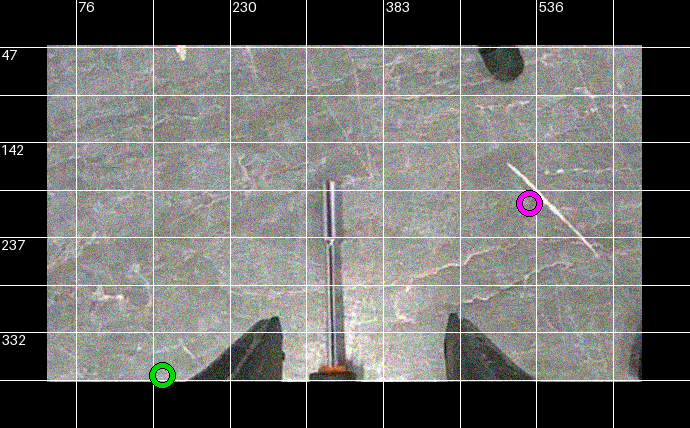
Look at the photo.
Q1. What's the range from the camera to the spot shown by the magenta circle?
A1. 339 millimeters

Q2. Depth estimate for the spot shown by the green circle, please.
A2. 358 millimeters

